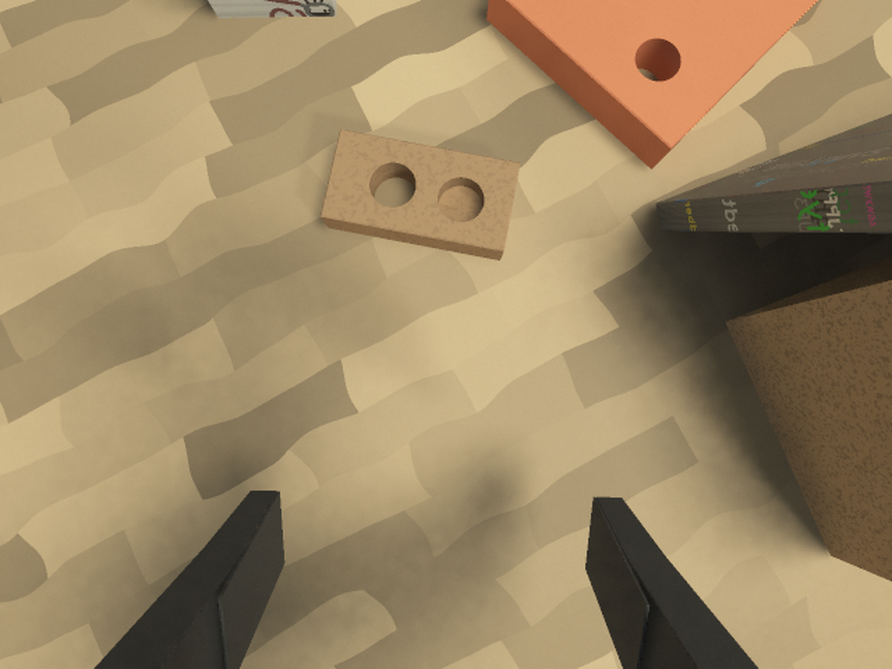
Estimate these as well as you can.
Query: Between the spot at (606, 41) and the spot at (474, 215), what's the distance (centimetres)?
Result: 7.6
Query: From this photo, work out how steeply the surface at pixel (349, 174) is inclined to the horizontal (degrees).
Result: 0
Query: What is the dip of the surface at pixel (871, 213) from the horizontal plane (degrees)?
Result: 90
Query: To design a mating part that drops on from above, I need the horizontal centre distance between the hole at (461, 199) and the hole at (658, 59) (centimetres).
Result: 8.5
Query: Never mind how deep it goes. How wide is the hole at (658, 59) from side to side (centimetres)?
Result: 1.6
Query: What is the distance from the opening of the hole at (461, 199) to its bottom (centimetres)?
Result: 0.8
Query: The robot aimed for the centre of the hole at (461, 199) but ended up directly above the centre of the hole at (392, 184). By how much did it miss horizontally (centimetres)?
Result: 2.4
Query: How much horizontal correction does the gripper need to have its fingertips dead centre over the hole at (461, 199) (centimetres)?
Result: 10.1
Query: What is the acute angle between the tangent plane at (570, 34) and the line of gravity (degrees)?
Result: 90
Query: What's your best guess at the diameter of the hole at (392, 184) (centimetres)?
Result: 1.6
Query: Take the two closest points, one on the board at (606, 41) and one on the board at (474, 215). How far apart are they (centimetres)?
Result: 3.8
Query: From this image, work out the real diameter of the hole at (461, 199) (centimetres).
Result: 1.6
